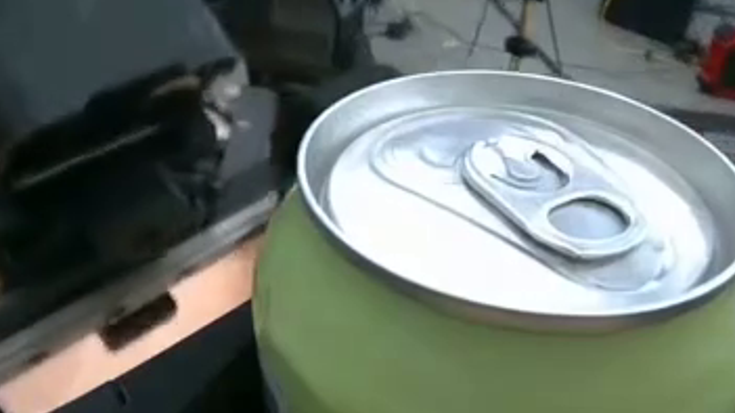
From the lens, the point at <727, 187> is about 0.079 meters away.
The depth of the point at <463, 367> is 0.065 meters.
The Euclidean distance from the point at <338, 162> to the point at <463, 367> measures 0.031 meters.
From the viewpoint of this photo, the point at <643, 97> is 3.360 meters away.
